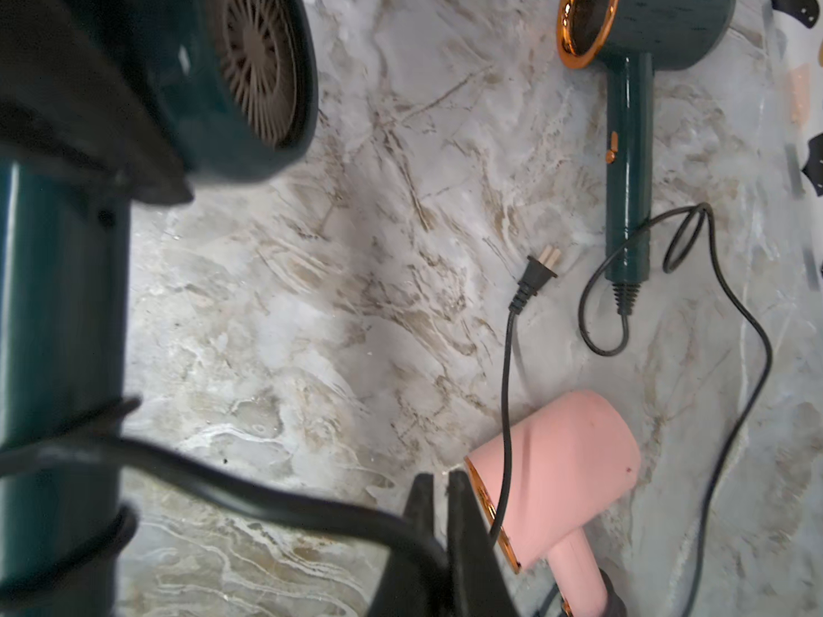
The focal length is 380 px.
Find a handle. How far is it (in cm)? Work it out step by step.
Location: (571, 559)
Endpoints: (558, 585), (598, 568)
Span in the image = sqrt((598 - 558)**2 + (585 - 568)**2) = 43 px
Physical span ~ 3.2 cm
Distance = focal length * physical span / span in the image = 380 * 3.2 / 43 = 28.3 cm
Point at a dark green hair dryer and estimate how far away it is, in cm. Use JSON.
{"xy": [647, 4], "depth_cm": 26.6}
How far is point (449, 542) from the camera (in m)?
0.072
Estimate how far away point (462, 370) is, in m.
0.307
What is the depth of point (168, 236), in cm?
26.3
